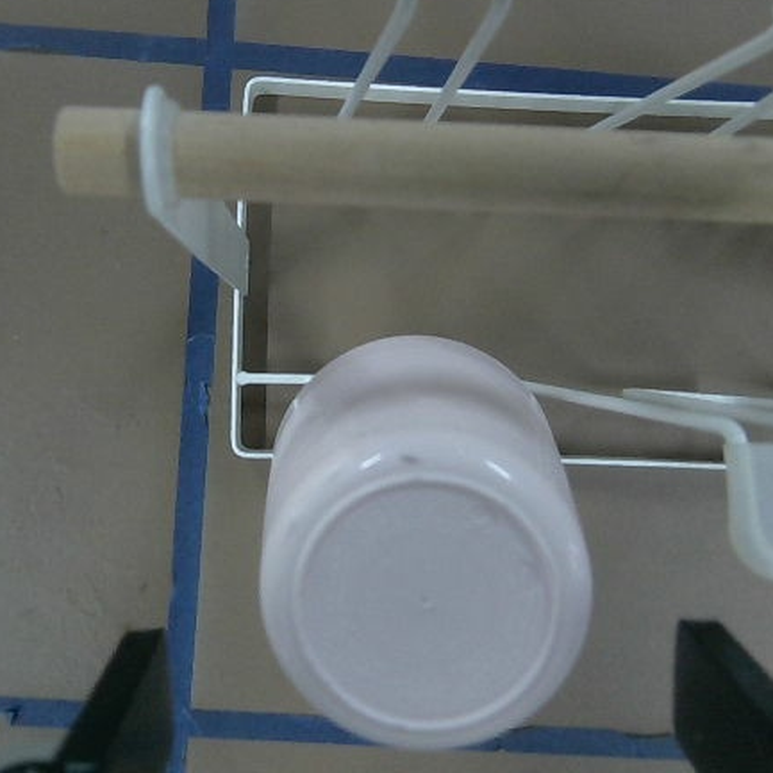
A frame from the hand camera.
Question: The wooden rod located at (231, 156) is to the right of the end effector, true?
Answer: No

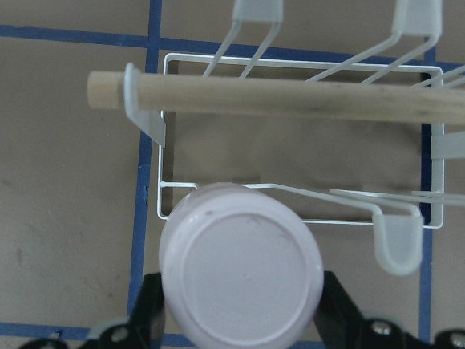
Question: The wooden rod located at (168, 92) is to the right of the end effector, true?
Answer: No

